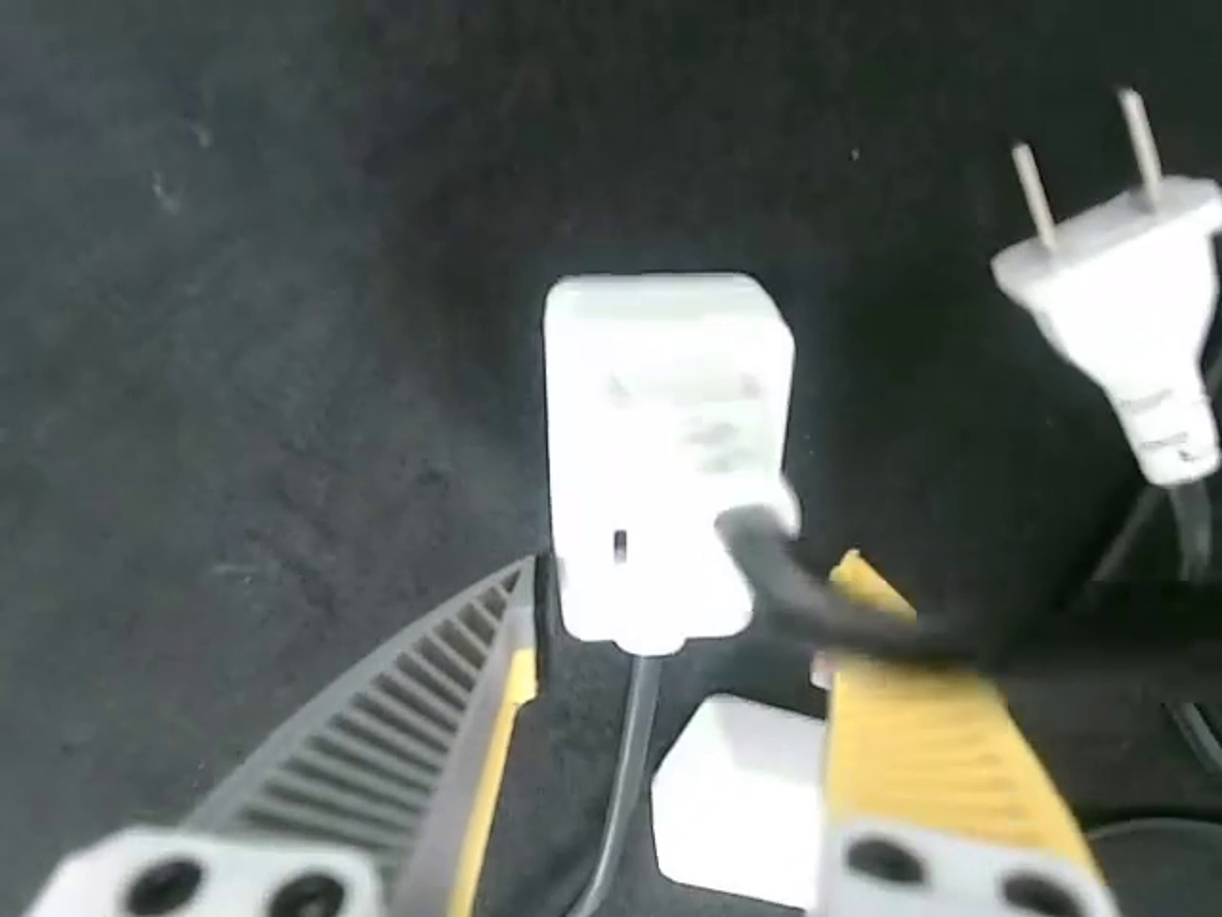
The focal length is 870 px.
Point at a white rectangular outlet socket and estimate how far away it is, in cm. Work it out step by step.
Location: (659, 423)
Edge pixels: (549, 484), (782, 477)
Size in pixels = √((782 - 549)² + (484 - 477)²) = 233 px
Real size ≈ 2.9 cm
Distance = focal length · real size / size in pixels = 870 · 2.9 / 233 = 10.8 cm
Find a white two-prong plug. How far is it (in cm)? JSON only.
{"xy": [1117, 287], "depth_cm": 10.6}
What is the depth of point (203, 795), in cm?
16.7
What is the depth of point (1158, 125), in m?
0.107
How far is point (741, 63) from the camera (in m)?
0.102
